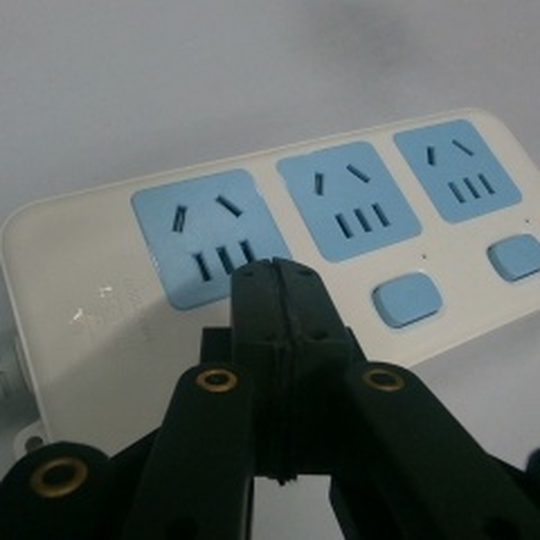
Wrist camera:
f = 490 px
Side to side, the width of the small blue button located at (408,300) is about 12 mm.
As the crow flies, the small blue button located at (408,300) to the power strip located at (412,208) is 30 mm.
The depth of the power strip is 142 mm.
